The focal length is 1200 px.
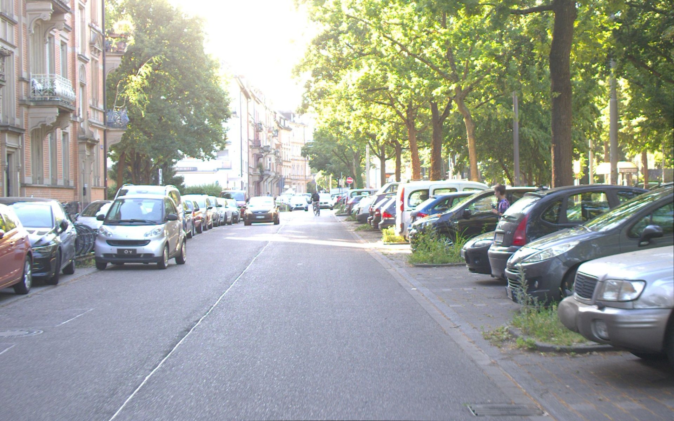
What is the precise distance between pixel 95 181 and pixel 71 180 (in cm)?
506

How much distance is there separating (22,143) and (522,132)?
3124cm

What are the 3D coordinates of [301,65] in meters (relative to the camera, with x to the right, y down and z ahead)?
(-1.38, -5.75, 49.35)

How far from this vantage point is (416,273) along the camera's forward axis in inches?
877

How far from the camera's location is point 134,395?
29.8ft

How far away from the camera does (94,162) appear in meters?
51.0

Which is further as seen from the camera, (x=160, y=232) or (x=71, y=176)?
(x=71, y=176)

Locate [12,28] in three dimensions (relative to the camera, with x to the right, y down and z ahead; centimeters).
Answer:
(-1048, -573, 3909)

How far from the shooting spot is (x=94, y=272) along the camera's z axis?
939 inches

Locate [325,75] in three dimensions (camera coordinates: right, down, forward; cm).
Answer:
(-45, -628, 5831)

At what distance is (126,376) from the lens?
1013 cm

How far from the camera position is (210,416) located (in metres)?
8.23

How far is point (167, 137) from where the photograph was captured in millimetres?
69453

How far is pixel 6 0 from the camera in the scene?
3843cm

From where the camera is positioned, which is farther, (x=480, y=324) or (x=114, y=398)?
(x=480, y=324)

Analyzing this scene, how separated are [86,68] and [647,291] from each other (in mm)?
43966

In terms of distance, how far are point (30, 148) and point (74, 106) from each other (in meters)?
2.71

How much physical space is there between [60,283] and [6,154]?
18.4 metres

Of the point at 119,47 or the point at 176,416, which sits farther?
the point at 119,47

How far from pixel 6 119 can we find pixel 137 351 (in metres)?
28.0

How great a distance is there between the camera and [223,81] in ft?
262

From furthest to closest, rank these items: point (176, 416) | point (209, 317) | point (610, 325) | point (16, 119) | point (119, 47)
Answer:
point (119, 47) > point (16, 119) > point (209, 317) > point (610, 325) > point (176, 416)

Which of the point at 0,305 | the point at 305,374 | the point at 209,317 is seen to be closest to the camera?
the point at 305,374
